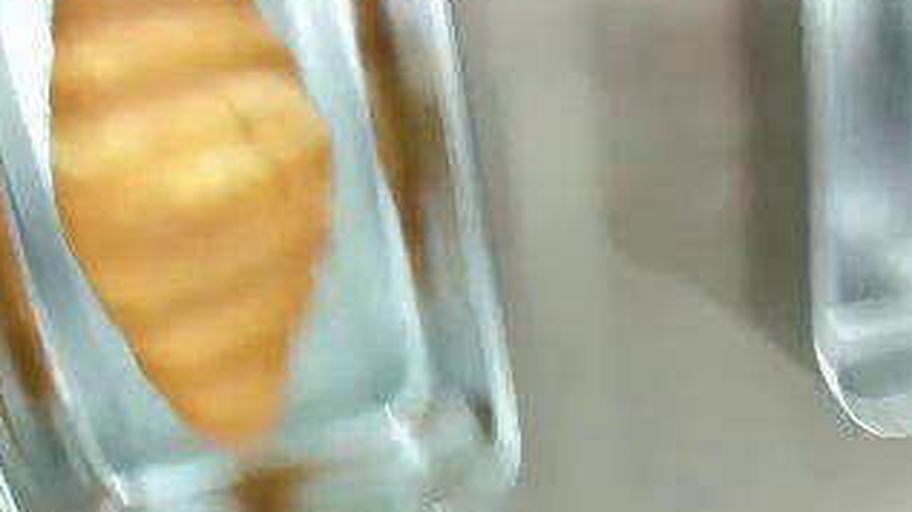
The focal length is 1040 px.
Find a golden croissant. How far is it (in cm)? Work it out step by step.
Pixel: (191, 136)
Edge pixels: (53, 172), (329, 172)
Apparent size = 329 - 53 = 276 px
True size ~ 6.6 cm
Distance from the camera = focal length * true size / apparent size = 1040 * 6.6 / 276 = 24.9 cm
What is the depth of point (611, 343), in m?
0.32
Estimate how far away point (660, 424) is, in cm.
33.2
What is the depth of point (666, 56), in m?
0.28
